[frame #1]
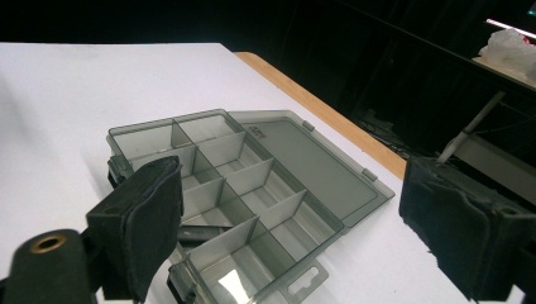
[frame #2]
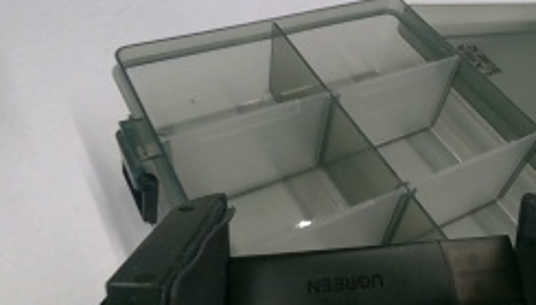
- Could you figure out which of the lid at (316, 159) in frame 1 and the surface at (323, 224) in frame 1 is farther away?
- The lid at (316, 159) in frame 1.
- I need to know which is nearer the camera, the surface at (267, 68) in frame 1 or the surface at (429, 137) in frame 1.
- The surface at (267, 68) in frame 1.
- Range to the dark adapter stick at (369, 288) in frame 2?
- ~3.2 in.
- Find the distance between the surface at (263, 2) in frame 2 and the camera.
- ~11.4 in.
